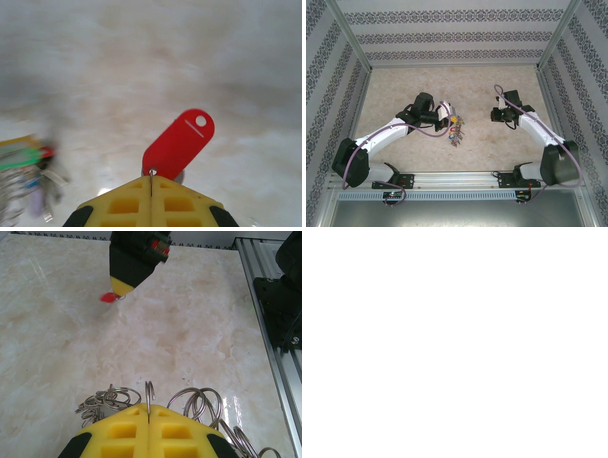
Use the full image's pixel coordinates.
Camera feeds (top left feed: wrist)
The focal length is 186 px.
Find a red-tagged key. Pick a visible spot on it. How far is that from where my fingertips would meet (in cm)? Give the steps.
Where the fingertips would meet: at (152, 185), depth ~ 9.3 cm
Red-tagged key: at (179, 141), depth ~ 10.6 cm
Forward = object depth - fingertip depth = 10.6 - 9.3 = 1.3 cm
Right of the fingertips ~ 1.6 cm
Down from the fingertips ~ -2.1 cm
Straight-line distance = sqrt(forward**2 + right**2 + down**2) = sqrt(1.3**2 + 1.6**2 + (-2.1)**2) = 2.9 cm
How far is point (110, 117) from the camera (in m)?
0.21
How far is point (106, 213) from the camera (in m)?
0.06
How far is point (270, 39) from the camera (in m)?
0.16
